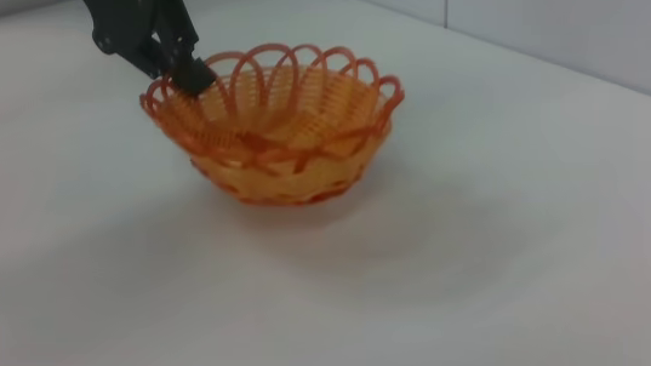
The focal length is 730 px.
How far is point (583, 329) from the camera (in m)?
0.33
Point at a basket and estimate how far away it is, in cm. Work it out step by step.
Location: (290, 127)
Opposite edges: (154, 120), (391, 128)
Size in the image = sqrt((391 - 154)^2 + (128 - 120)^2) = 237 px
Physical size: about 13.8 cm
Distance from the camera = focal length * physical size / size in the image = 730 * 13.8 / 237 = 42.5 cm
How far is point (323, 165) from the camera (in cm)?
38.6
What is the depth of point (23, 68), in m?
0.71
